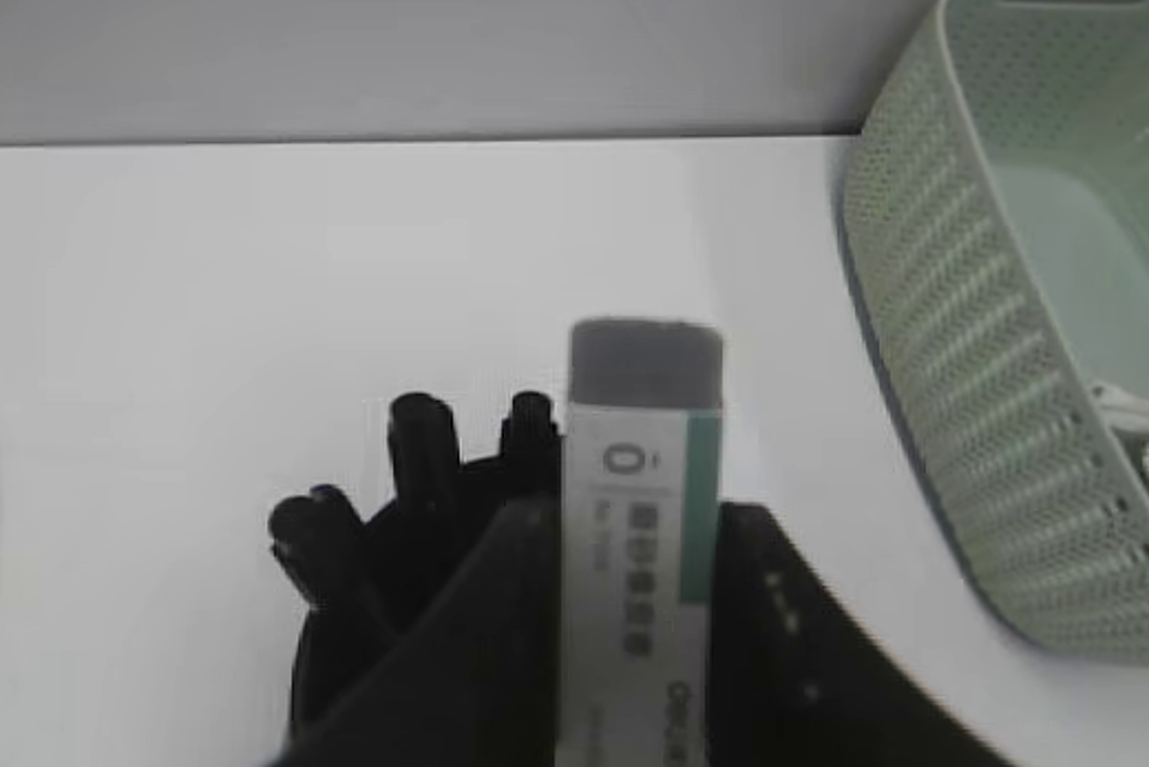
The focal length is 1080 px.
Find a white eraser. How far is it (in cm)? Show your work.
Location: (644, 575)
Opposite edges: (561, 570), (711, 577)
Size in pixels = √((711 - 561)² + (577 - 570)²) = 150 px
True size ≈ 1.4 cm
Distance = focal length × true size / size in pixels = 1080 × 1.4 / 150 = 10.1 cm
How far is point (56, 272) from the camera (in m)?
0.297
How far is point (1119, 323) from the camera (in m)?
0.399
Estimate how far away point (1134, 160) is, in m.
0.403
